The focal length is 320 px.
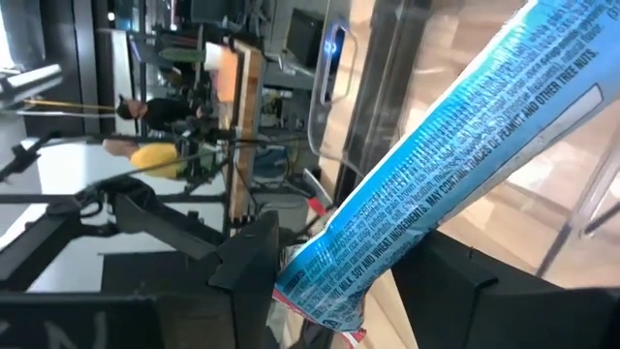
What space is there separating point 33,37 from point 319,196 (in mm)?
4632

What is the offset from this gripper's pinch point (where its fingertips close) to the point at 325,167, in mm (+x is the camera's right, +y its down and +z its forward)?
(21, -26, 431)

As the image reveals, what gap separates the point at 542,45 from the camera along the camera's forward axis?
6.6 centimetres

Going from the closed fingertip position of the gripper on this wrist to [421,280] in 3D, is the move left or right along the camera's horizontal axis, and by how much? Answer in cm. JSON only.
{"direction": "right", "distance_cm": 1.8}

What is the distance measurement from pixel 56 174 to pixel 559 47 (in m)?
4.631

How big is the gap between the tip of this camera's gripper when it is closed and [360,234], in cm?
2.6

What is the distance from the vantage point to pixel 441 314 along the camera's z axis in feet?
0.234

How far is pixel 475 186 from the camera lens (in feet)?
0.247

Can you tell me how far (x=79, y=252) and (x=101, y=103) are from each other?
7.195ft

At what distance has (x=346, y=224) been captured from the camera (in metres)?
0.086

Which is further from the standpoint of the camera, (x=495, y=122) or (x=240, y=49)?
(x=240, y=49)

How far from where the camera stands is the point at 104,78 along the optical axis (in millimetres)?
4157

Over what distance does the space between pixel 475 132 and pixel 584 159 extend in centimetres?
17.6

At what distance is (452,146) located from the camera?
0.074 meters

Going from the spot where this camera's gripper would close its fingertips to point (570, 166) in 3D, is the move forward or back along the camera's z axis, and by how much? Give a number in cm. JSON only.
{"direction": "forward", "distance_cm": 8.8}

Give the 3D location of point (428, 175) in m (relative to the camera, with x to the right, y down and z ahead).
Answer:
(0.029, 0.001, 0.076)

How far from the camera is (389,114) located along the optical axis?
0.366m

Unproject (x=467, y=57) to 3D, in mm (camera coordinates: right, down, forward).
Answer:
(140, -99, 273)

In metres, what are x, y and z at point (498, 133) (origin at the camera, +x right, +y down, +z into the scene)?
(0.043, -0.008, 0.070)

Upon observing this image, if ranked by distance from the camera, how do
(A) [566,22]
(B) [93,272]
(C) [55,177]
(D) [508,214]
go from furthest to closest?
(C) [55,177], (B) [93,272], (D) [508,214], (A) [566,22]

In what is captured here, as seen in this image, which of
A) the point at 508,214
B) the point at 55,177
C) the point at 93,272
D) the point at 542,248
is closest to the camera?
the point at 542,248

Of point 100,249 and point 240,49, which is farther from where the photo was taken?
point 100,249

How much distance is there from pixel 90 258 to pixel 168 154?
1.405 metres

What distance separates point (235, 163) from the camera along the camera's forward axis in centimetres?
143.9

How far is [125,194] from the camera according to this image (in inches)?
18.53

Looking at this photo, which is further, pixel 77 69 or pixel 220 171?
pixel 77 69
